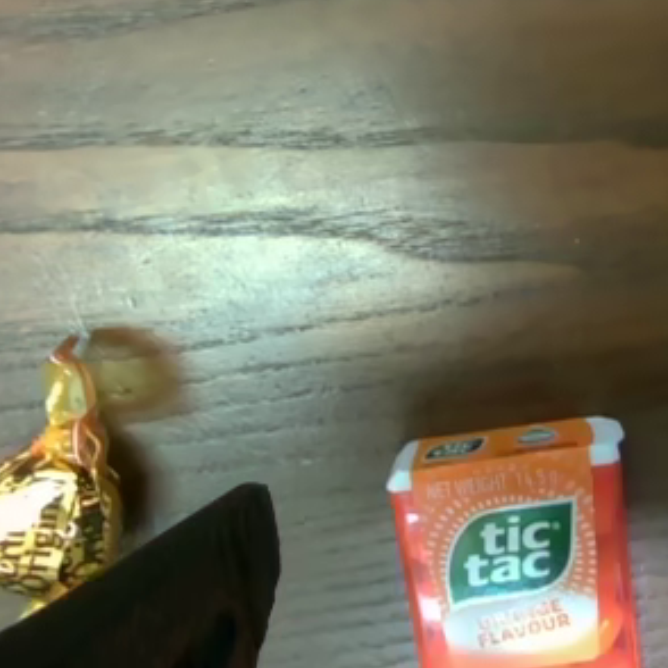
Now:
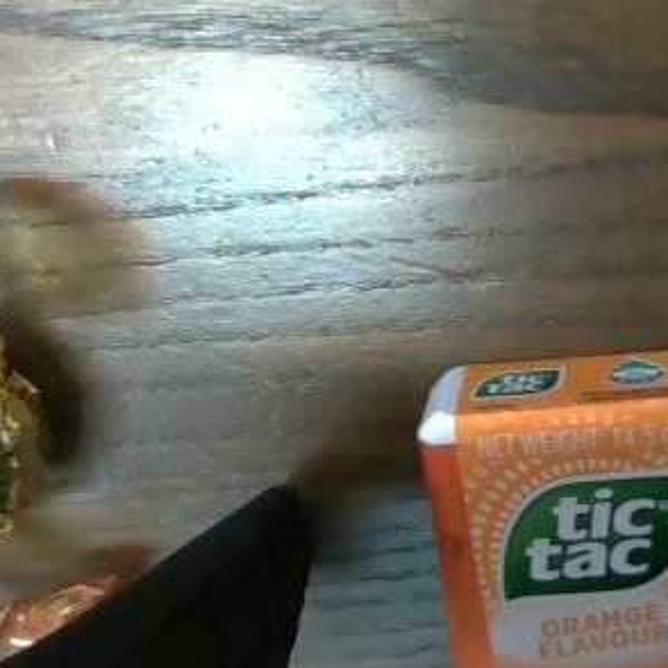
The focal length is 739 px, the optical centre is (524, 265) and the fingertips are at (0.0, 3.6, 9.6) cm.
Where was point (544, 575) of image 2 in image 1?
[477, 582]
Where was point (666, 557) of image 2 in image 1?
[562, 563]
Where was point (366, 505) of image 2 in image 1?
[356, 548]
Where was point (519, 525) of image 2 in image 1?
[458, 547]
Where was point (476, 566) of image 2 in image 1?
[430, 579]
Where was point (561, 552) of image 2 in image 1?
[488, 564]
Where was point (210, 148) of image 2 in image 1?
[239, 300]
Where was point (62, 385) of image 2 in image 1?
[133, 472]
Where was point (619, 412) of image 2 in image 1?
[519, 462]
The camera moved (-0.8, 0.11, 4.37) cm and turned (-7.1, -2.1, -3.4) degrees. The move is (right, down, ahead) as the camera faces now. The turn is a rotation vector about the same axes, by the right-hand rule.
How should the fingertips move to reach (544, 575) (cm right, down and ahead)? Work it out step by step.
In image 1: (477, 582)
Lens distortion: small
Corrected for the turn = (477, 582) rotated by (7.1, 2.1, 3.4) degrees = (490, 476)
Disparity in y = 476 − 575 = -99 px
Pixels from centre = 476 − 265 = 211 px
Depth = (focal length × move down − pixels from centre × move ahead) ÷ disparity = (739 × 0.11 − 211 × 4.37) ÷ (-99) = (81.29 − 922.07) ÷ (-99) = -840.78 ÷ (-99) = 8.5 cm
Right of the camera = (x − centre x) × depth ÷ focal length = (544 − 524) × 8.5 ÷ 739 = 0.2 cm
Down from the camera = (y − centre y) × depth ÷ focal length = (575 − 265) × 8.5 ÷ 739 = 3.6 cm
Offset = (right, down, depth) − fingertips = (0.2, 3.6, 8.5) − (0.0, 3.6, 9.6) = (0.2, 0.0, -1.1) cm
If I closed now, would that point be between the fingertips? yes
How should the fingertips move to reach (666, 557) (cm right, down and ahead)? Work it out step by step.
In image 1: (562, 563)
Lens distortion: small
Corrected for the turn = (562, 563) rotated by (7.1, 2.1, 3.4) degrees = (573, 464)
Disparity in x = 573 − 666 = -93 px
Pixels from centre = 573 − 524 = 49 px
Depth = (focal length × move right − pixels from centre × move ahead) ÷ disparity = (739 × (-0.8) − 49 × 4.37) ÷ (-93) = (-591.2 − 214.13) ÷ (-93) = -805.33 ÷ (-93) = 8.7 cm
Right of the camera = (x − centre x) × depth ÷ focal length = (666 − 524) × 8.7 ÷ 739 = 1.7 cm
Down from the camera = (y − centre y) × depth ÷ focal length = (557 − 265) × 8.7 ÷ 739 = 3.4 cm
Offset = (right, down, depth) − fingertips = (1.7, 3.4, 8.7) − (0.0, 3.6, 9.6) = (1.7, -0.2, -0.9) cm
If I closed now, would that point be between the fingertips? yes
